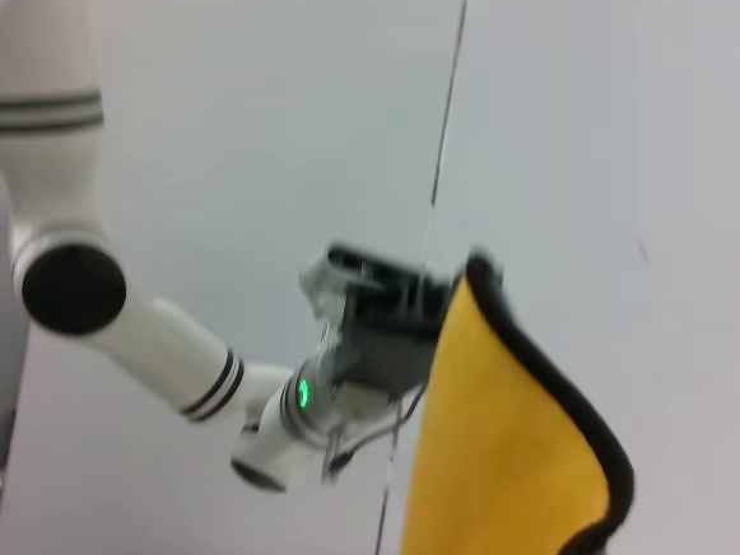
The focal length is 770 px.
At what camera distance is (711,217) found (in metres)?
0.81

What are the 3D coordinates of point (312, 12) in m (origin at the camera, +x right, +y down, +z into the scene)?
(-0.058, -0.267, 0.778)

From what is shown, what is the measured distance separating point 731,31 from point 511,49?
23.2cm

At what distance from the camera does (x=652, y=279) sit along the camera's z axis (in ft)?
2.65

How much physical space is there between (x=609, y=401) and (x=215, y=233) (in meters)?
0.44

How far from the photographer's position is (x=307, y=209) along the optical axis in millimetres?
785

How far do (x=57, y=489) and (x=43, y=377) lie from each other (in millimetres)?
114

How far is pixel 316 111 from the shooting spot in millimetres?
782

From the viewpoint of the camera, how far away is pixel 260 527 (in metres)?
0.80

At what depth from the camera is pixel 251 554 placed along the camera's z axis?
2.624ft

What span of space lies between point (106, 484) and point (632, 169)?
2.060ft

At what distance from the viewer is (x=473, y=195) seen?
31.26 inches

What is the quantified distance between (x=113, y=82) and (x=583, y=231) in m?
0.50

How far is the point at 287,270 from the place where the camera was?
30.95 inches

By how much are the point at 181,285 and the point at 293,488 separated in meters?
0.24

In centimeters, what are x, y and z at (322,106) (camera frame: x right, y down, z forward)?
(-4.8, -17.4, 78.2)

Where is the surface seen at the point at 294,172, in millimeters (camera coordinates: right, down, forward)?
(-76, -107, 783)

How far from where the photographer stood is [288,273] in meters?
0.79
